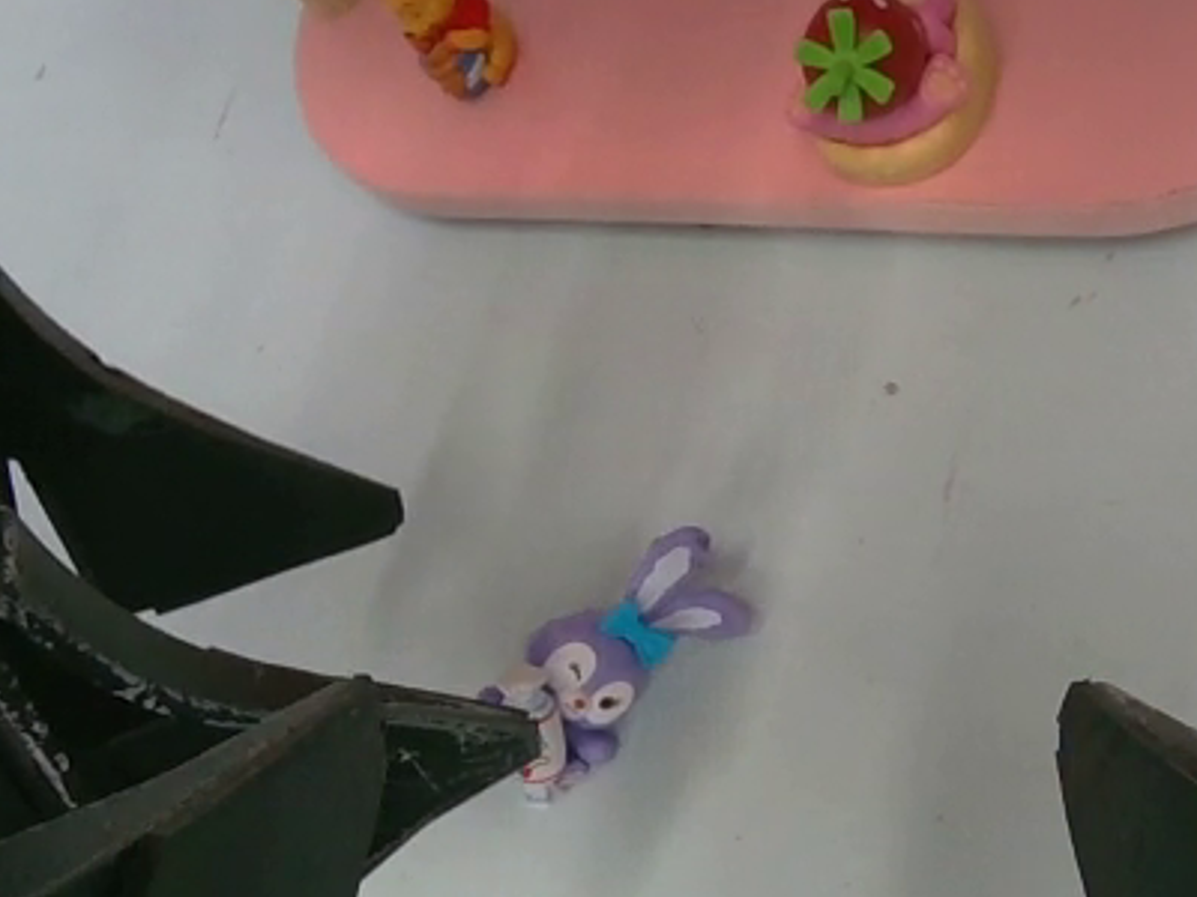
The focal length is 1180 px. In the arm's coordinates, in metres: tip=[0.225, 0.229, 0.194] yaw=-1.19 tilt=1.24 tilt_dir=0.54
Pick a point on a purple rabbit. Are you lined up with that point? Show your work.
Purple rabbit: at (599, 656)
Where the gripper would land if it went straight down: (1008, 835)
Offset right in the image ≈ -0.104 m
Offset up in the image ≈ 0.051 m
Image right, in the arm's axes = (cos(yaw), sin(yaw)) = (cos(-1.19), sin(-1.19)) = (0.372, -0.928)
Image up, in the arm's axes = (-sin(yaw), cos(yaw)) = (0.928, 0.372)
Move = offset right * image right + offset up * image up = -0.104 * (0.372, -0.928) + 0.051 * (0.928, 0.372) = (0.009, 0.115) m
Goal = tip + move = (0.225, 0.229) + (0.009, 0.115) = (0.234, 0.344) m
Length of the move = sqrt(0.009^2 + 0.115^2) = 0.115 m
Lined up (within 0.02 m)? 0.115 >= 0.02, so no
